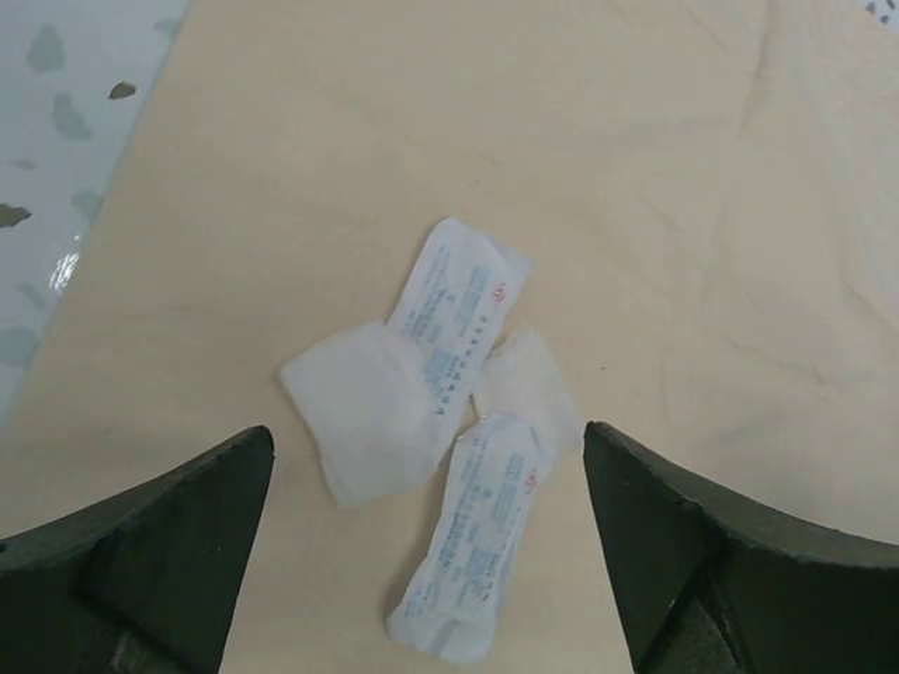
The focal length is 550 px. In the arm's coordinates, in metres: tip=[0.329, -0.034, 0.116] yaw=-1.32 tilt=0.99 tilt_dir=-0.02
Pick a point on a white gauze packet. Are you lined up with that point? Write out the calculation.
White gauze packet: at (379, 392)
Going straight down, the gripper lands at: (354, 418)
Offset right in the picture ≈ 0.010 m
Offset up in the picture ≈ 0.011 m
Picture right, in the arm's axes = (cos(yaw), sin(yaw)) = (cos(-1.32), sin(-1.32)) = (0.248, -0.969)
Picture up, in the arm's axes = (-sin(yaw), cos(yaw)) = (0.969, 0.248)
Move = offset right × picture right + offset up × picture up = 0.010 × (0.248, -0.969) + 0.011 × (0.969, 0.248) = (0.013, -0.007) m
New position = tip + move = (0.329, -0.034) + (0.013, -0.007) = (0.342, -0.041) m
Length of the move = √(0.013² + (-0.007)²) = 0.015 m
Lined up (within 0.02 m)? 0.015 < 0.02, so yes
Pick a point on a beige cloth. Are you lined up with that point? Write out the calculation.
Beige cloth: at (684, 157)
Going straight down, the gripper lands at: (354, 418)
Offset right in the picture ≈ 0.202 m
Offset up in the picture ≈ 0.155 m
Picture right, in the arm's axes = (cos(yaw), sin(yaw)) = (cos(-1.32), sin(-1.32)) = (0.248, -0.969)
Picture up, in the arm's axes = (-sin(yaw), cos(yaw)) = (0.969, 0.248)
Move = offset right × picture right + offset up × picture up = 0.202 × (0.248, -0.969) + 0.155 × (0.969, 0.248) = (0.200, -0.157) m
New position = tip + move = (0.329, -0.034) + (0.200, -0.157) = (0.529, -0.191) m
Length of the move = √(0.200² + (-0.157)²) = 0.254 m
Lined up (within 0.02 m)? 0.254 ≥ 0.02, so no
